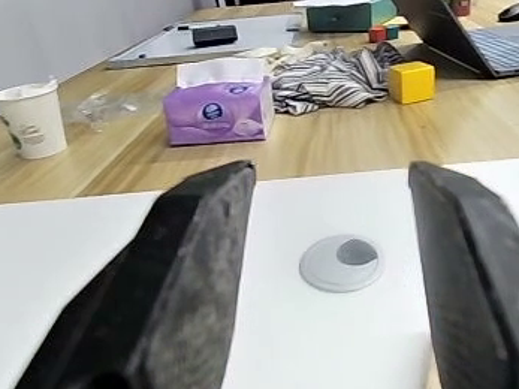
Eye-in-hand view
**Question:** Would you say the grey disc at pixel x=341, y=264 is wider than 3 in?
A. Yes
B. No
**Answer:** B. No

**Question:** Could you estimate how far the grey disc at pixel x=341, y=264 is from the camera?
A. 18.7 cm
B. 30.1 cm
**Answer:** B. 30.1 cm

